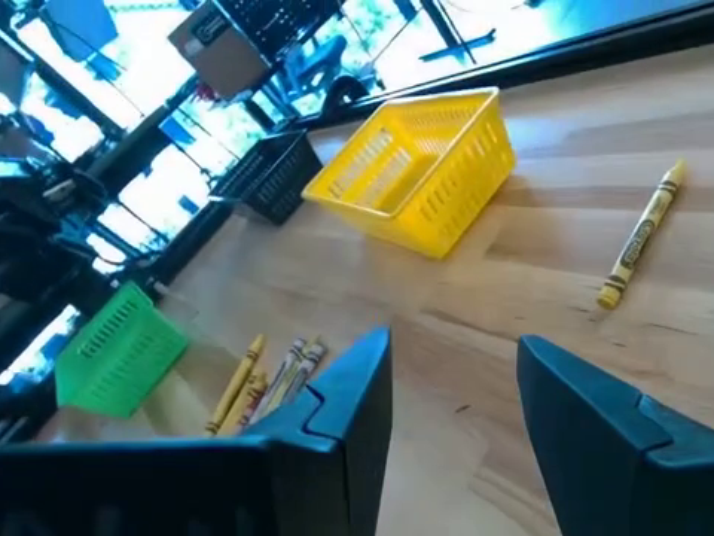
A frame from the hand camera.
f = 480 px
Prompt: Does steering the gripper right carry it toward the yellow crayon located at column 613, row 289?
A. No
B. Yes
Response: B

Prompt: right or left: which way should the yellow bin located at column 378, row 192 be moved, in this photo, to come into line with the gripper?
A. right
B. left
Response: A

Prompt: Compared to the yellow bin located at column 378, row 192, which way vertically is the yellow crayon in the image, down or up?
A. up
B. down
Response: B

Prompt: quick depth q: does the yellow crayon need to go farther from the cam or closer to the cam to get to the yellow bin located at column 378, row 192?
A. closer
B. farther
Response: B

